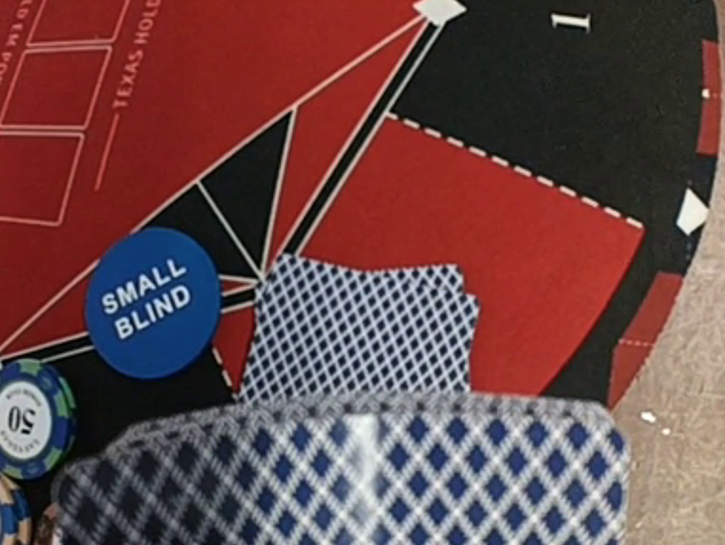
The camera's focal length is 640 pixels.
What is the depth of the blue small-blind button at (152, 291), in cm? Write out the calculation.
Actual size ≈ 4.8 cm
Edges: (152, 228), (152, 378)
Size in the image = 378 - 228 = 150 px
Distance = focal length × actual size / size in the image = 640 × 4.8 / 150 = 20.5 cm
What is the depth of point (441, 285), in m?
0.184
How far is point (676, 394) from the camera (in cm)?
17.3
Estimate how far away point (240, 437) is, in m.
0.057
